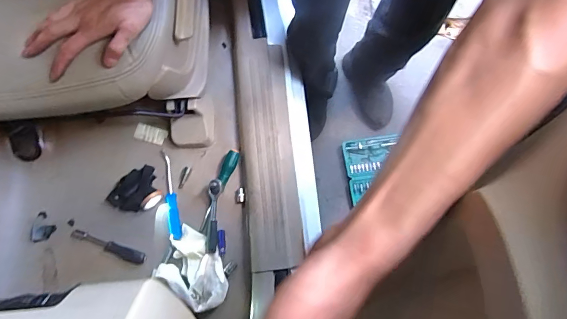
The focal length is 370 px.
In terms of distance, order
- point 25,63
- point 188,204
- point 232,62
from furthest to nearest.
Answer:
point 232,62
point 188,204
point 25,63

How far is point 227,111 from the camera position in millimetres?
879

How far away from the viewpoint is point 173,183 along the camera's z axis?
83.7 cm

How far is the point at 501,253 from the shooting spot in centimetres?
15.4

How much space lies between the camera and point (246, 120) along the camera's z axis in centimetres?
83.5

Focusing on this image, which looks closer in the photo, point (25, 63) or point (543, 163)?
point (543, 163)

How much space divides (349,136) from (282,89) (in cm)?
45.6

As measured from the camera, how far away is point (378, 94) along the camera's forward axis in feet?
4.179

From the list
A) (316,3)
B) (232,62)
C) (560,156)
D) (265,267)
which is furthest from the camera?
(232,62)

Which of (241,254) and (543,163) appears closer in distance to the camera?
(543,163)

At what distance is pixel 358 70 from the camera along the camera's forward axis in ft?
4.222

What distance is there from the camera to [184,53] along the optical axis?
0.752 metres

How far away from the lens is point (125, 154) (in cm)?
86.2

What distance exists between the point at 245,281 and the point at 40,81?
51.7 cm

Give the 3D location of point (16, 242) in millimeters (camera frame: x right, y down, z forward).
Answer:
(-561, 175, 786)

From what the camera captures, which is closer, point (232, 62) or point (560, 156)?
point (560, 156)

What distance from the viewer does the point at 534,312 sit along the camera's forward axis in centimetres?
11.5

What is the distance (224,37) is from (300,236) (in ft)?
1.717

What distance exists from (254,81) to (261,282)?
0.441 meters

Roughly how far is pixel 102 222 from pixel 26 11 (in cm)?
44.8

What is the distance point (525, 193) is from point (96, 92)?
0.585m

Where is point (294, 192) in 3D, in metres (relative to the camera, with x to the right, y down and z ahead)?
(0.025, 0.074, 0.820)

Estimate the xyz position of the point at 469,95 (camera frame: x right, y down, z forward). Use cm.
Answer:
(11.9, -4.1, 23.2)
